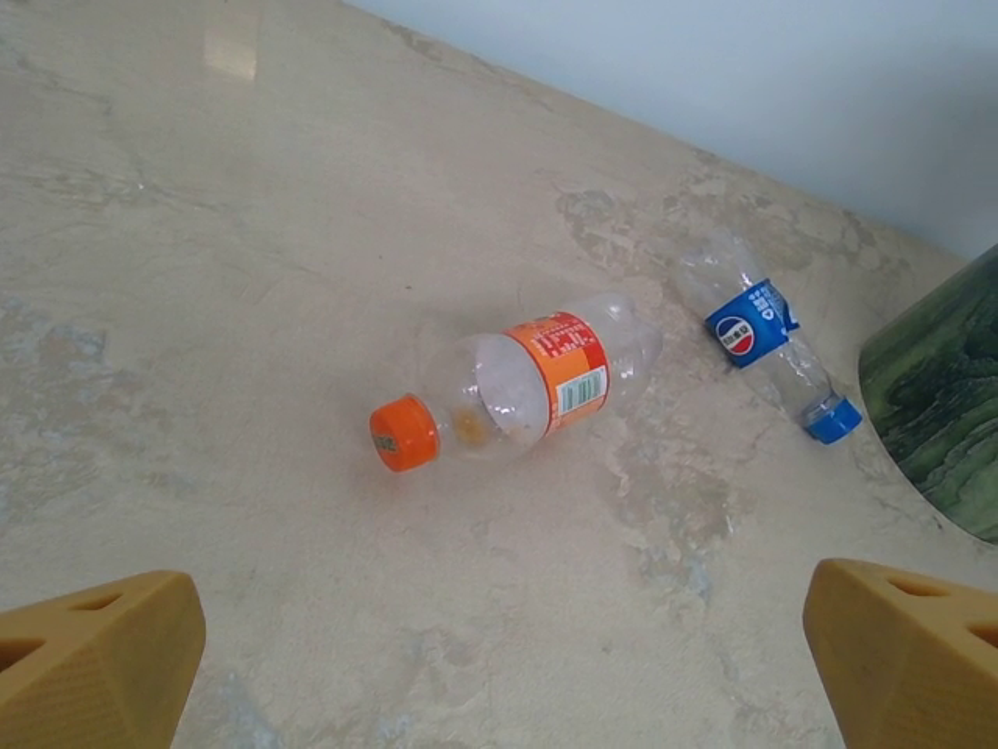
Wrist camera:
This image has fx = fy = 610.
<question>Hauling the blue-labelled bottle near (767,337) over to the orange-capped bottle near (509,389), which side of the blue-labelled bottle near (767,337) is the leading side, right or left?</question>
<answer>left</answer>
<question>Should the operator aim the camera further right or left to frame the blue-labelled bottle near (767,337) in the middle?</question>
<answer>right</answer>
